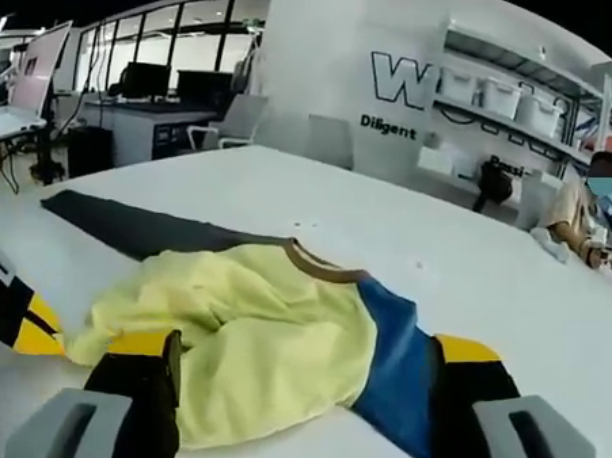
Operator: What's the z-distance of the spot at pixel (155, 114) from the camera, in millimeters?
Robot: The spot at pixel (155, 114) sits about 1803mm away.
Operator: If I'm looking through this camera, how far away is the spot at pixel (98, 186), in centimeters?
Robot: 48.5cm.
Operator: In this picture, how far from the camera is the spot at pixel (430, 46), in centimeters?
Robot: Close to 203.5cm.
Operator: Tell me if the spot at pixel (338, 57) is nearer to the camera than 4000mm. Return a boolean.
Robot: True
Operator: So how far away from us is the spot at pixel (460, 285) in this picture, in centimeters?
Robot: 43.3cm.
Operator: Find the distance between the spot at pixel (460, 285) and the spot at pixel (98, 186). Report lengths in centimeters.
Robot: 72.6cm or so.
